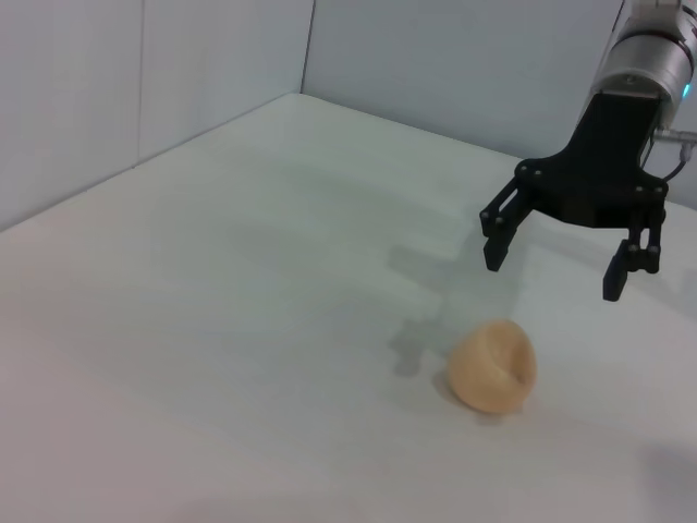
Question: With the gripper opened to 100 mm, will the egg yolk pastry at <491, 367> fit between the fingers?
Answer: yes

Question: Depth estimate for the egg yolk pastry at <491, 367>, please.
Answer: 428 mm

